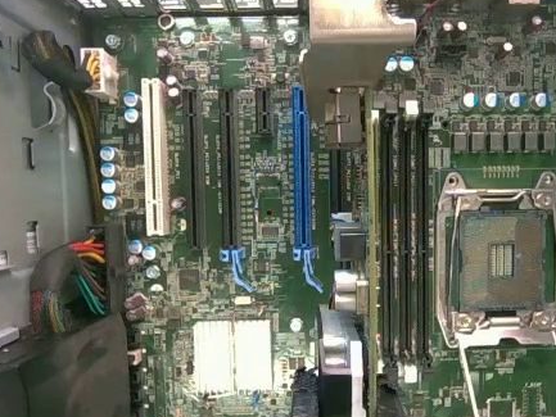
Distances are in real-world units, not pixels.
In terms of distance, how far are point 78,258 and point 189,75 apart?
0.118 metres

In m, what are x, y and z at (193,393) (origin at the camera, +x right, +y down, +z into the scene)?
(-0.050, 0.109, 0.297)

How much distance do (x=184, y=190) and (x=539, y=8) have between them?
22.9cm

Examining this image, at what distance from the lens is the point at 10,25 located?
0.757ft

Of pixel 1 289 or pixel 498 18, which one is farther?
pixel 498 18

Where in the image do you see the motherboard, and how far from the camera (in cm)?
[247,177], 29.4 cm

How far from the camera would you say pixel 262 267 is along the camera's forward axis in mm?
293

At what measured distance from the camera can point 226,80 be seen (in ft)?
0.966

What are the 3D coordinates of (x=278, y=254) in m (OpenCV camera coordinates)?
(0.000, 0.027, 0.294)

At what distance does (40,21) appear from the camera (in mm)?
254

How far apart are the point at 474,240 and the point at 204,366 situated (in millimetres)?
173

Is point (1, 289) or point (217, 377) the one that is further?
point (217, 377)

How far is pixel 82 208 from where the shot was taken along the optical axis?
0.950 ft

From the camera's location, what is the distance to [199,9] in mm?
289

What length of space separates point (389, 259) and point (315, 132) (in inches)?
3.33

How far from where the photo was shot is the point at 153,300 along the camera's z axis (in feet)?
0.978

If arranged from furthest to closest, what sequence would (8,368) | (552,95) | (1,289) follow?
(552,95)
(1,289)
(8,368)

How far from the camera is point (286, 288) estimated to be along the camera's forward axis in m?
0.293
